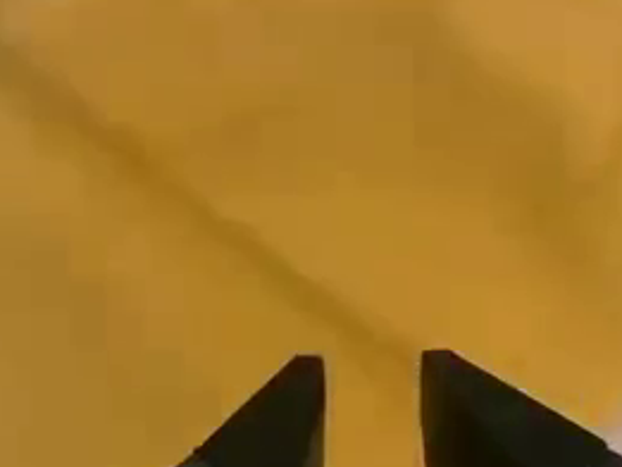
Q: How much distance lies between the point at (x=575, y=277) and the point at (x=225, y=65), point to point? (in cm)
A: around 9.9cm
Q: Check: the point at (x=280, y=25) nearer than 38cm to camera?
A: yes
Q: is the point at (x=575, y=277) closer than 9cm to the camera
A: no
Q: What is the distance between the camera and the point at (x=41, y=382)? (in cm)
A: around 17.3cm
